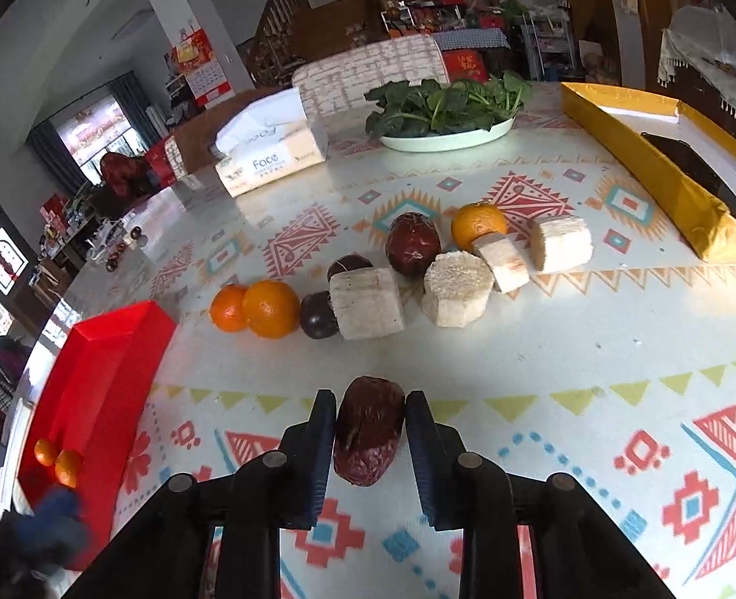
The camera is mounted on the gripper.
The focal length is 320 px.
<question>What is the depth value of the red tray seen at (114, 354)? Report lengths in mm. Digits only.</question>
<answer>250</answer>
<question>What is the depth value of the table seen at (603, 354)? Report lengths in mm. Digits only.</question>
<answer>118</answer>
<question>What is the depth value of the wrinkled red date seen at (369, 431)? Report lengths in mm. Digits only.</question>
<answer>104</answer>
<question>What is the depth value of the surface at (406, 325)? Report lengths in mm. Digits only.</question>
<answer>167</answer>
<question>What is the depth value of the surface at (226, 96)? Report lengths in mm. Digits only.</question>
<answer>1987</answer>
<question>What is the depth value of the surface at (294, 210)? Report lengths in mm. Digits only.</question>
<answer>302</answer>
